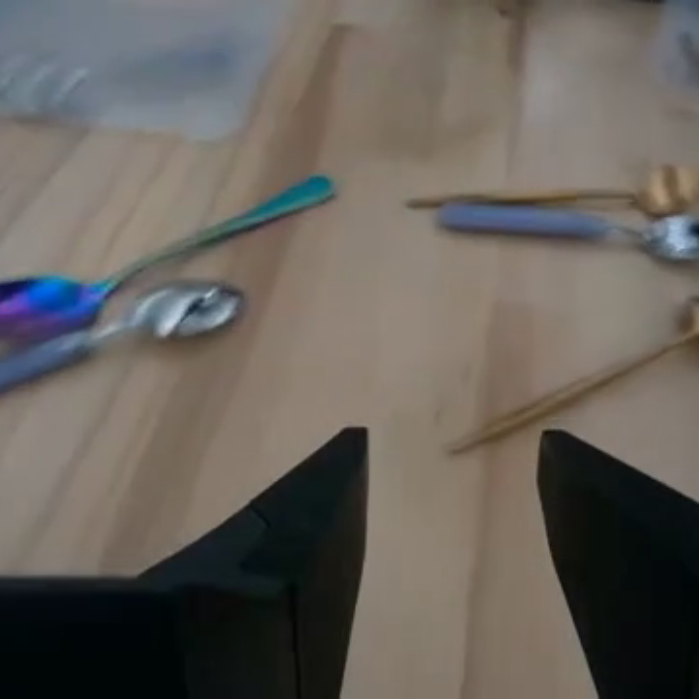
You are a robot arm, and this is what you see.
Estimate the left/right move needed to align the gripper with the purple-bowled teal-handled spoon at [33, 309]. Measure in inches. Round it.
The left/right gap between the gripper fingers and the purple-bowled teal-handled spoon at [33, 309] measures 7 in to the left.

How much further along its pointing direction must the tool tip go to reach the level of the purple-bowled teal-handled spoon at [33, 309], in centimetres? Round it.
Along where the gripper points, the separation between its tips and the purple-bowled teal-handled spoon at [33, 309] is 17 cm.

